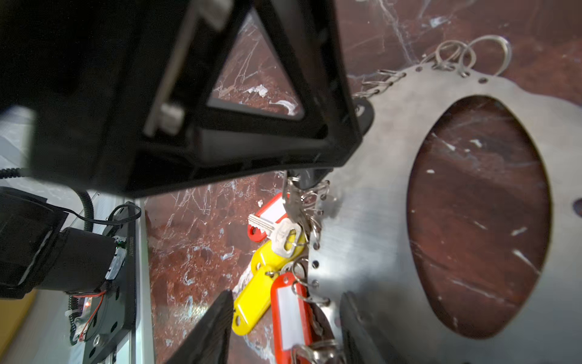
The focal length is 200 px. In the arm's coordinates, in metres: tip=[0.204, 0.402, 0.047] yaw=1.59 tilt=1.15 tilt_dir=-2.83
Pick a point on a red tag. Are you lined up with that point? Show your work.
Red tag: pixel (290, 315)
Going straight down, the gripper lands at: (310, 305)
Error right in the image ≈ -0.012 m
Error up in the image ≈ -0.004 m
Image right, in the arm's axes = (cos(yaw), sin(yaw)) = (cos(1.59), sin(1.59)) = (-0.019, 1.000)
Image up, in the arm's axes = (-sin(yaw), cos(yaw)) = (-1.000, -0.019)
Move = error right × image right + error up × image up = -0.012 × (-0.019, 1.000) + (-0.004) × (-1.000, -0.019) = (0.004, -0.012) m
Target = tip + move = (0.204, 0.402) + (0.004, -0.012) = (0.208, 0.390) m
Distance to move = √(0.004² + (-0.012)²) = 0.013 m
Lined up (within 0.02 m)? 0.013 < 0.02, so yes
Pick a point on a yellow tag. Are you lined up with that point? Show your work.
Yellow tag: pixel (251, 302)
Going straight down, the gripper lands at: (310, 305)
Error right in the image ≈ -0.046 m
Error up in the image ≈ 0.005 m
Image right, in the arm's axes = (cos(yaw), sin(yaw)) = (cos(1.59), sin(1.59)) = (-0.019, 1.000)
Image up, in the arm's axes = (-sin(yaw), cos(yaw)) = (-1.000, -0.019)
Move = error right × image right + error up × image up = -0.046 × (-0.019, 1.000) + 0.005 × (-1.000, -0.019) = (-0.004, -0.046) m
Target = tip + move = (0.204, 0.402) + (-0.004, -0.046) = (0.200, 0.356) m
Distance to move = √((-0.004)² + (-0.046)²) = 0.046 m
Lined up (within 0.02 m)? 0.046 ≥ 0.02, so no
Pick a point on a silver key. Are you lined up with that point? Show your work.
Silver key: pixel (276, 229)
Going straight down, the gripper lands at: (310, 305)
Error right in the image ≈ -0.025 m
Error up in the image ≈ 0.048 m
Image right, in the arm's axes = (cos(yaw), sin(yaw)) = (cos(1.59), sin(1.59)) = (-0.019, 1.000)
Image up, in the arm's axes = (-sin(yaw), cos(yaw)) = (-1.000, -0.019)
Move = error right × image right + error up × image up = -0.025 × (-0.019, 1.000) + 0.048 × (-1.000, -0.019) = (-0.048, -0.026) m
Target = tip + move = (0.204, 0.402) + (-0.048, -0.026) = (0.156, 0.376) m
Distance to move = √((-0.048)² + (-0.026)²) = 0.055 m
Lined up (within 0.02 m)? 0.055 ≥ 0.02, so no
